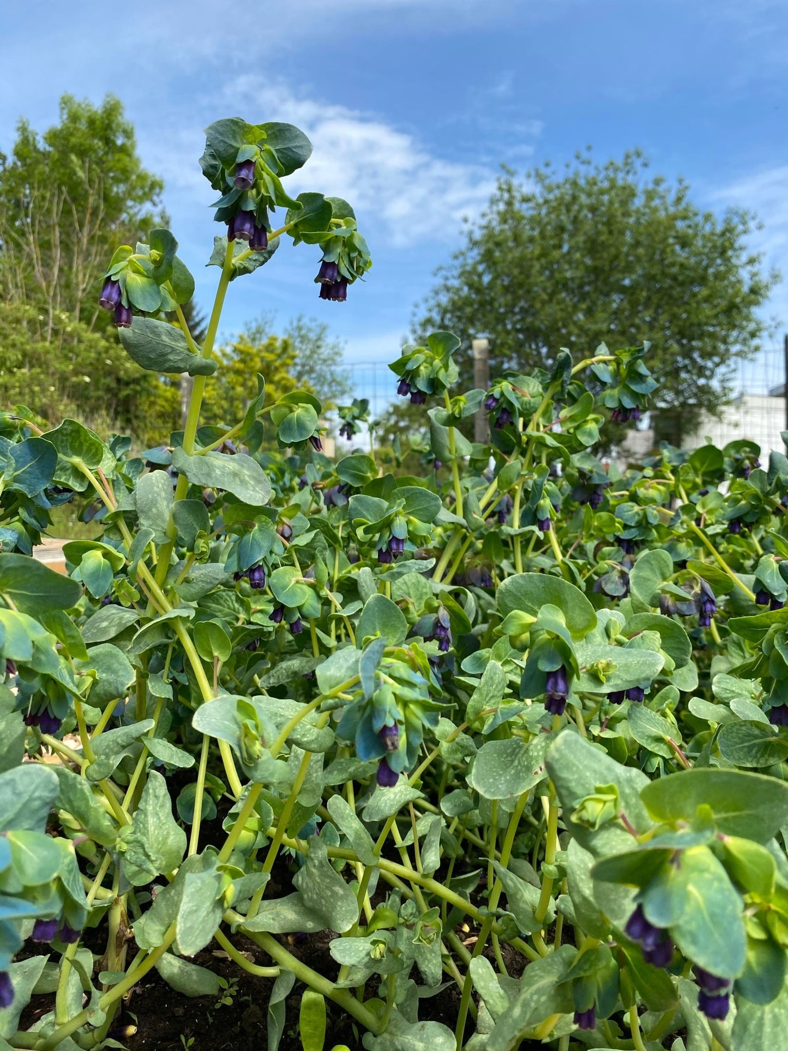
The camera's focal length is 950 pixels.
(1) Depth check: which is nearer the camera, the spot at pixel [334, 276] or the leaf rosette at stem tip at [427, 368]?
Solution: Pretty sure it's the spot at pixel [334, 276].
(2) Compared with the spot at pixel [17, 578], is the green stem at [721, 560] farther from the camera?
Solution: Yes
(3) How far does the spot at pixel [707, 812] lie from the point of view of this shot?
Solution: I'd estimate 37.3 cm.
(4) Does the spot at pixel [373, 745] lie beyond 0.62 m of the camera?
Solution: No
